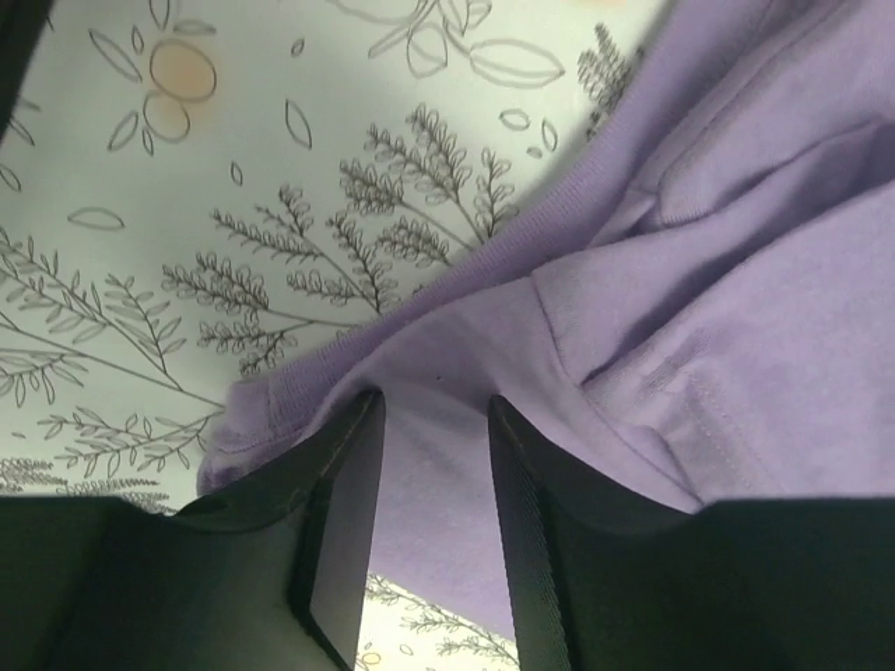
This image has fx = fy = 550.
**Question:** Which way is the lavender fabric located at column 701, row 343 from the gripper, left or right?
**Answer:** Compared with the jaws, the lavender fabric located at column 701, row 343 is off to the right.

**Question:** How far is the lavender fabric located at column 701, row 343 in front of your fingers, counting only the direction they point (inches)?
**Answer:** The forward offset of the lavender fabric located at column 701, row 343 from the gripper's fingertips along the tool axis is 0.4 inches.

